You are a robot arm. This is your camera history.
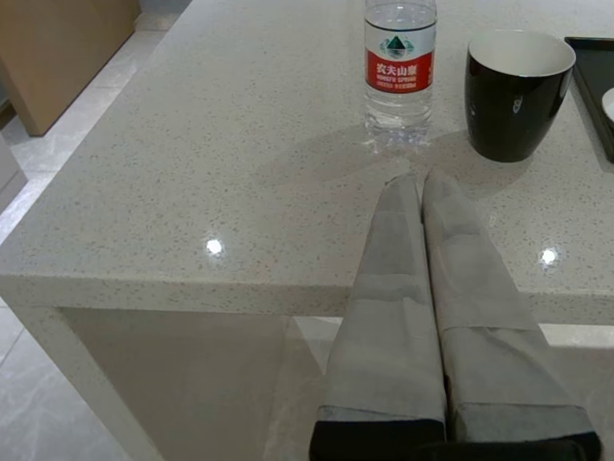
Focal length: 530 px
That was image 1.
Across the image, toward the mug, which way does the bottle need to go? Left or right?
right
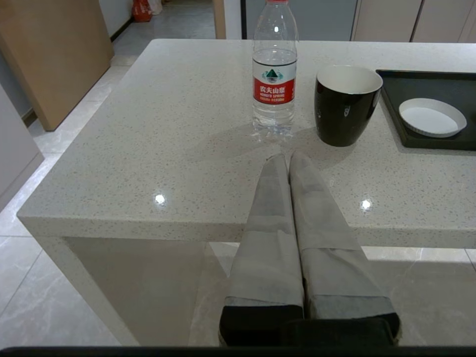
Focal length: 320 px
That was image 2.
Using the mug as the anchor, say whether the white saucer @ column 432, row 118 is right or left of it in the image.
right
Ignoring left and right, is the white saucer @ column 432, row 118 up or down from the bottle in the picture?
down
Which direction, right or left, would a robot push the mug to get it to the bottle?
left
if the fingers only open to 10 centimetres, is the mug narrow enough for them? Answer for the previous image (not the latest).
yes
